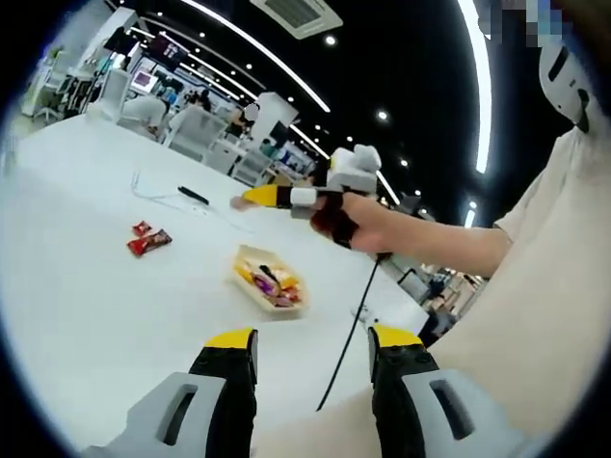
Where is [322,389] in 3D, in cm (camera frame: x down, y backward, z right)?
(27.2, -27.0, 2.7)

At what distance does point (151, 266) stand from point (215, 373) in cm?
30.1

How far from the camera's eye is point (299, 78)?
316.1cm

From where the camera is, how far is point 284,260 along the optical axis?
650 millimetres

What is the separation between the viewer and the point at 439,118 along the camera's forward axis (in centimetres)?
234.4

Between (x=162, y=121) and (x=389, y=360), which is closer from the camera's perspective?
(x=389, y=360)

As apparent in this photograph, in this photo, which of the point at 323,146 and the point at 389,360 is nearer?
the point at 389,360

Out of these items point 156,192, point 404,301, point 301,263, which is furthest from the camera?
point 404,301

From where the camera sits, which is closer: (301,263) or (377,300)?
(301,263)

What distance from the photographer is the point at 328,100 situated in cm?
389.8

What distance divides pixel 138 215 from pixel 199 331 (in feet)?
0.933

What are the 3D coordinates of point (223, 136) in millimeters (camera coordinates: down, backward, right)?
(-1446, -2781, -1289)

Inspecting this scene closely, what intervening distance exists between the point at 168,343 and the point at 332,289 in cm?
57.5

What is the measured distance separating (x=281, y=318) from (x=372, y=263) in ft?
4.879

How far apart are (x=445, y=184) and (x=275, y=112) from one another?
14.632 feet

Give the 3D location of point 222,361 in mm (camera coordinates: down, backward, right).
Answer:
(57, -70, -37)

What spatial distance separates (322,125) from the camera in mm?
4892

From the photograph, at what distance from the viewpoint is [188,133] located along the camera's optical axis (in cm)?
152.9

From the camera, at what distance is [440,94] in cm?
191.6

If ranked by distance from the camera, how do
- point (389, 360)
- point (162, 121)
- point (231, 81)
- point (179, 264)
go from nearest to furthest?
point (389, 360) < point (179, 264) < point (162, 121) < point (231, 81)

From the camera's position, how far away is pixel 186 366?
175mm

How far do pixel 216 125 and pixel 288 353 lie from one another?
1.990 m

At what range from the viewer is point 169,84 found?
366.4 centimetres
